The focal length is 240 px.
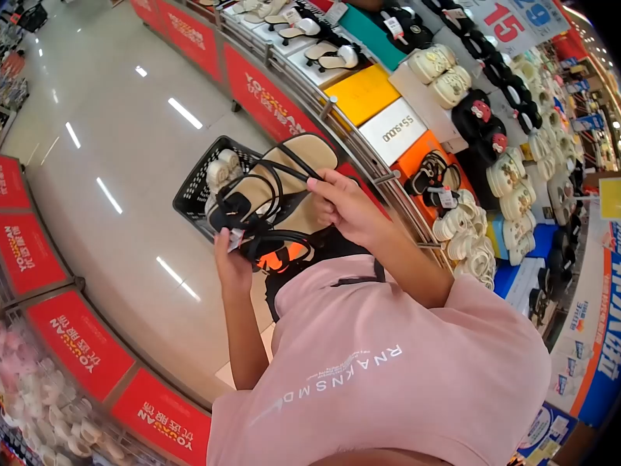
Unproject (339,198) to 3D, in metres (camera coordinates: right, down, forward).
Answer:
(0.039, -0.046, 0.315)

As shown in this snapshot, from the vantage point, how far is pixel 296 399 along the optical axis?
8.46 inches

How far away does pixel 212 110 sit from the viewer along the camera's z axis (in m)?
1.52

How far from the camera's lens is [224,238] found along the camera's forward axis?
38.4 centimetres

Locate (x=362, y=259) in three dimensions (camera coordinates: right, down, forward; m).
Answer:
(0.133, 0.067, 0.591)

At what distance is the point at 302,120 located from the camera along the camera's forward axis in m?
0.85

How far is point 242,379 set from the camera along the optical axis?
400mm

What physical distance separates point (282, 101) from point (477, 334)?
3.126 feet

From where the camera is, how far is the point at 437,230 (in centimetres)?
72.6

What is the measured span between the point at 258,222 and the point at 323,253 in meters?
0.51

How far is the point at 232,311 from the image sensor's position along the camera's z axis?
0.41 meters

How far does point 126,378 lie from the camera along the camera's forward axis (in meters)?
0.91

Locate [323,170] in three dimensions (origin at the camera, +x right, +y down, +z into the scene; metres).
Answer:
(0.020, -0.094, 0.350)

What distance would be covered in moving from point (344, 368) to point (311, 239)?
0.69 metres

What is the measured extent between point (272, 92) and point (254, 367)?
94.9cm

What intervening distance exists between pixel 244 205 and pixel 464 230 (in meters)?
0.70

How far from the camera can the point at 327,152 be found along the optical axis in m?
0.35
